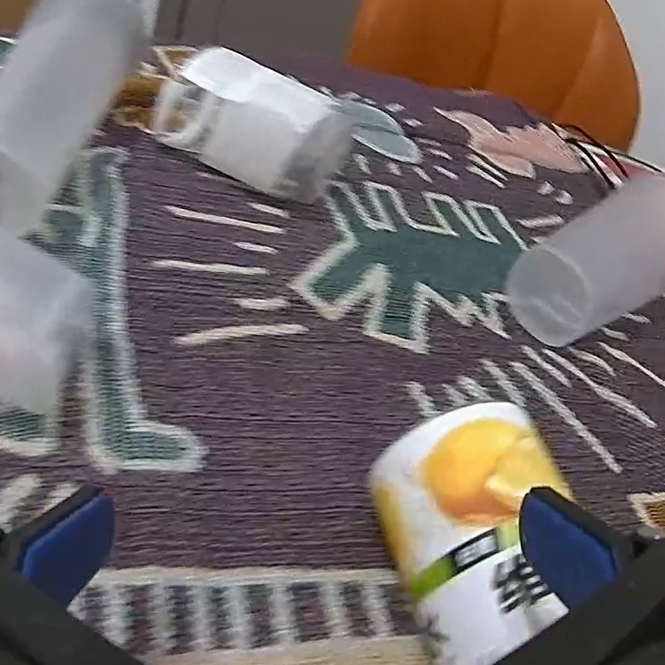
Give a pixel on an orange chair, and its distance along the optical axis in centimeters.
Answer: <495, 20>, 82.5 centimeters
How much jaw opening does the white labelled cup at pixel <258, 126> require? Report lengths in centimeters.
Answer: 6.5
